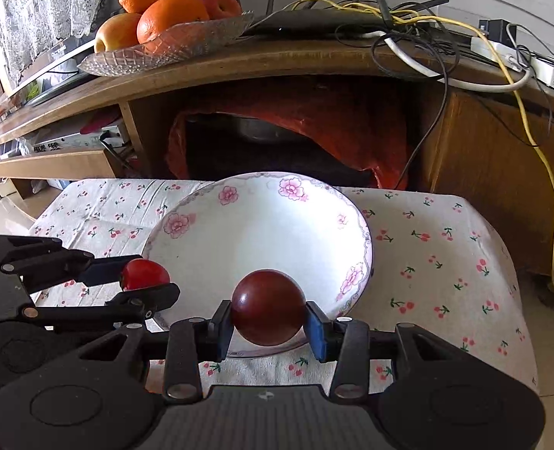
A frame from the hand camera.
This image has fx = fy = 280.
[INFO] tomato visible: yes
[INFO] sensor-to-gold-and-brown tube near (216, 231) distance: no gold-and-brown tube in view
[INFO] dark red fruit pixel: (267, 307)
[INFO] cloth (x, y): (439, 243)
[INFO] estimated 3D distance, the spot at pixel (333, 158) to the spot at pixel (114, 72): 31.9 cm
